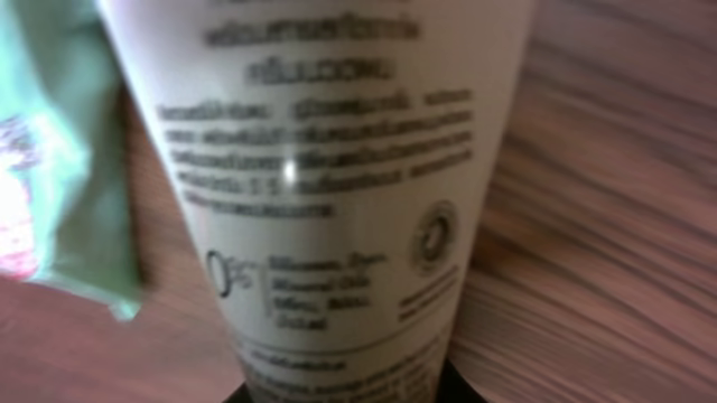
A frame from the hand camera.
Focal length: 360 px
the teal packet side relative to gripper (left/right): Left
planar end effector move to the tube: Left: 0.01 meters; up: 0.06 meters
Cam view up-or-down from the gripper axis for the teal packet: Up
